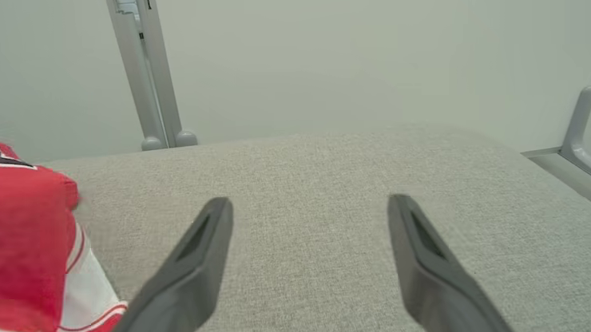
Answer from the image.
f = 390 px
Prompt: whether the spot at pixel [217, 164] is farther from the viewer than the spot at pixel [463, 233]
(yes/no)
Response: Yes.

Prompt: How far does the camera sit from the spot at pixel [137, 191], in cm? Roughly is fine.
Response: The depth is 35 centimetres.

Prompt: Estimate the distance that separates the spot at pixel [557, 143] and the spot at pixel [293, 147]. Use cm. Roughly is fine.
Response: Approximately 91 centimetres.

